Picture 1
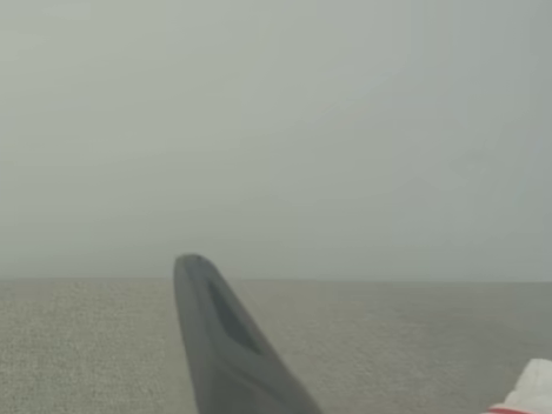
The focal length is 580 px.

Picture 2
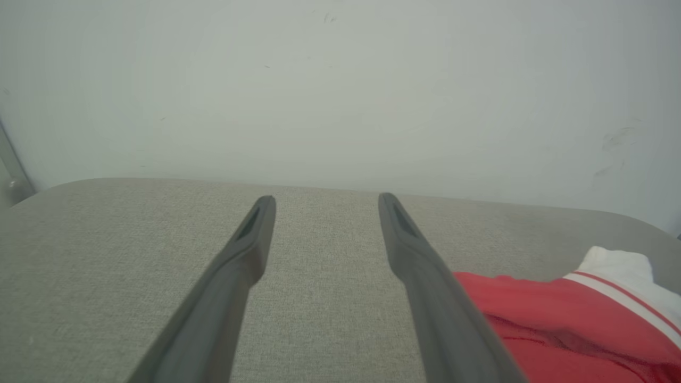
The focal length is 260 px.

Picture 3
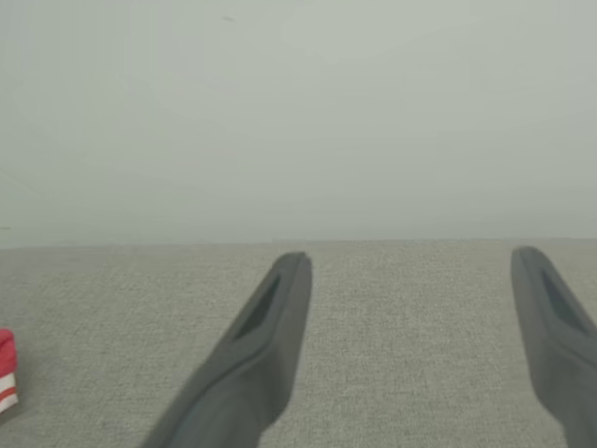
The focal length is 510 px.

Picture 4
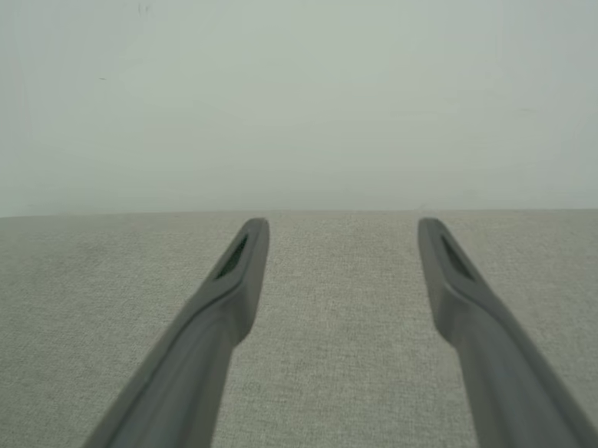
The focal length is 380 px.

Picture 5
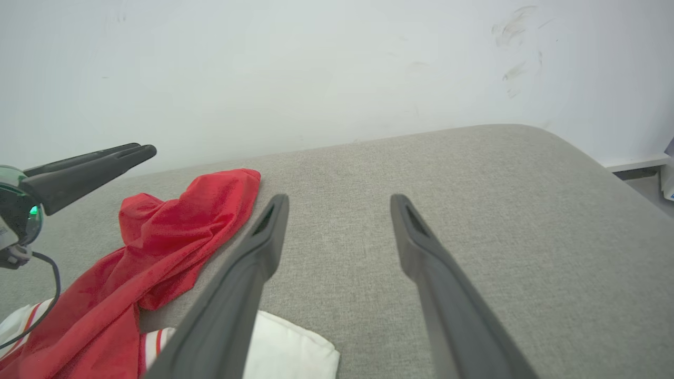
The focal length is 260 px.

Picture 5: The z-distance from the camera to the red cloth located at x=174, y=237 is 0.249 meters.
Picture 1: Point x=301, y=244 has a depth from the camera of 0.722 meters.
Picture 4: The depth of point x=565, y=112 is 0.491 meters.
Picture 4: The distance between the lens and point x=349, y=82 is 0.538 meters.
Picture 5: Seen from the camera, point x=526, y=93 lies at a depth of 0.561 meters.
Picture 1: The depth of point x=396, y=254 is 0.788 meters.
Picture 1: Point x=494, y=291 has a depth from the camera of 0.593 meters.
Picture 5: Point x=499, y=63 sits 0.524 meters from the camera.
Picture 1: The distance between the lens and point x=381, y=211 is 0.750 meters.
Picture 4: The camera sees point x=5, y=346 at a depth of 0.325 meters.
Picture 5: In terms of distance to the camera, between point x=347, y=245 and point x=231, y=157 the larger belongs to point x=231, y=157.
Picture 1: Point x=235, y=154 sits 0.637 meters from the camera.
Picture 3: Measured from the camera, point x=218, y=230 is 0.641 meters away.
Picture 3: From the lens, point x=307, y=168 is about 0.597 meters away.
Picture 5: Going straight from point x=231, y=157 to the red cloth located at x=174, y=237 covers 0.427 meters.
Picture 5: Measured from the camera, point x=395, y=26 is 0.482 meters away.
